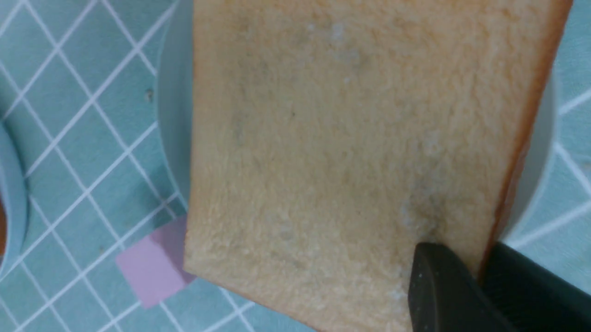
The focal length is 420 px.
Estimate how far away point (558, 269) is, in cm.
17.8
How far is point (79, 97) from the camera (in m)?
0.254
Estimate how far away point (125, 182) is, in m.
0.251
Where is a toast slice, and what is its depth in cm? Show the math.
Location: (341, 152)
Edges: (190, 166), (516, 166)
Span in the image = 516 − 190 = 326 px
Actual span ≈ 10.3 cm
Distance = focal length × actual span / span in the image = 420 × 10.3 / 326 = 13.3 cm
